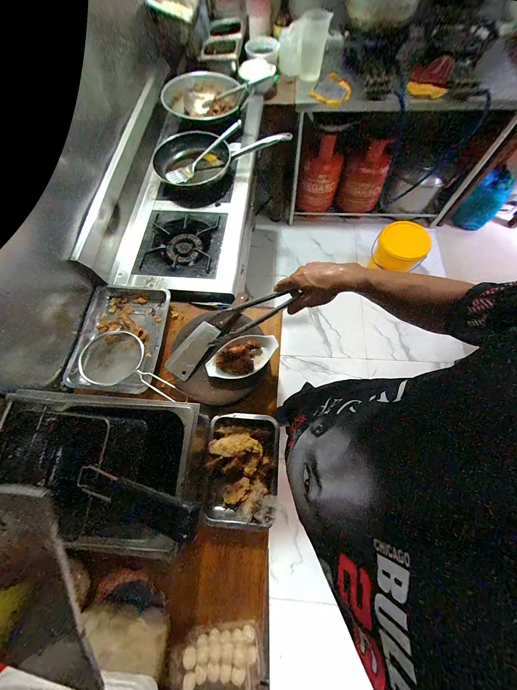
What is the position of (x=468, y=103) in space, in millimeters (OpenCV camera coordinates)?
(929, -1071, 1053)

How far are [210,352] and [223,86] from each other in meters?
1.159

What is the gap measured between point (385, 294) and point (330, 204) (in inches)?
70.31

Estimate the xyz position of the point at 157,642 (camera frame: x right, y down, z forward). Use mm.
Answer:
(-185, 547, 436)

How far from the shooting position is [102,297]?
2.639ft

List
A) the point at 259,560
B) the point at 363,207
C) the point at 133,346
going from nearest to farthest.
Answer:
the point at 259,560, the point at 133,346, the point at 363,207

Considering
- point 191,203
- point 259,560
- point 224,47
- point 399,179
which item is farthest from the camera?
point 399,179

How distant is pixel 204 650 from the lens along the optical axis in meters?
0.480

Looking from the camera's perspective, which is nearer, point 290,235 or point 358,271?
point 358,271

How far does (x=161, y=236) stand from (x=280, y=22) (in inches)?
45.37

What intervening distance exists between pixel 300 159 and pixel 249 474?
1717 mm

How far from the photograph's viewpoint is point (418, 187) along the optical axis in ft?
5.324

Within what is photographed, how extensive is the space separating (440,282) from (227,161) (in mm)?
968

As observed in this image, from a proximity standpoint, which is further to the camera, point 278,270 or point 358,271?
point 278,270

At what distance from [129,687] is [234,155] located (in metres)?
1.393

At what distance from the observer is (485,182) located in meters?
1.677

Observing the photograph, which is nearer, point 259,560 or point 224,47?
point 259,560

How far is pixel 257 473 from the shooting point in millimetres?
613

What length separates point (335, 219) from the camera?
1.934 metres

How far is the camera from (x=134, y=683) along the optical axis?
0.358m

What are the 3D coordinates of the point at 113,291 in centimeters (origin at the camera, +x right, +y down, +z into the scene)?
(-49.2, -18.0, 80.6)

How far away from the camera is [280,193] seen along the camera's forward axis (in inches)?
66.11

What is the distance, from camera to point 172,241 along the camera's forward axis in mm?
888
